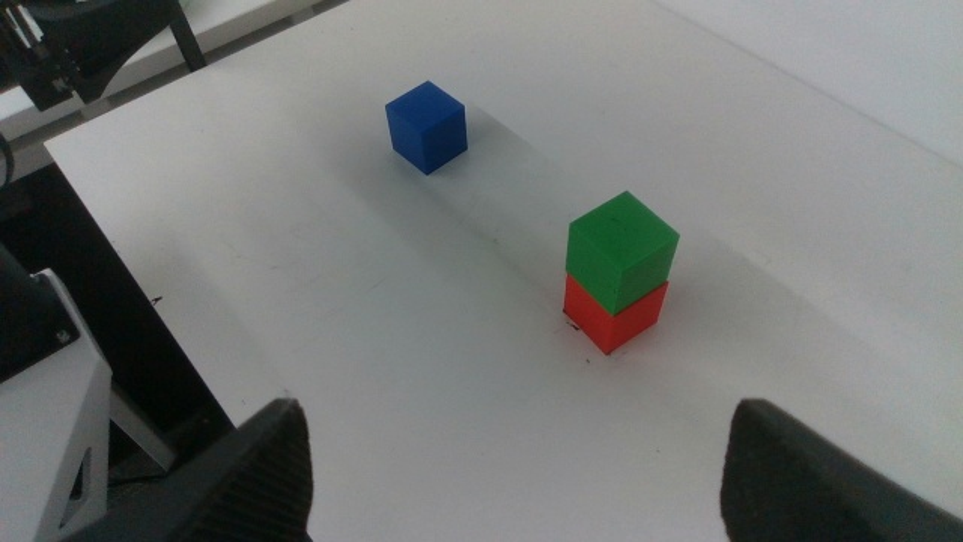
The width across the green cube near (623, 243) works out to 0.069 m.
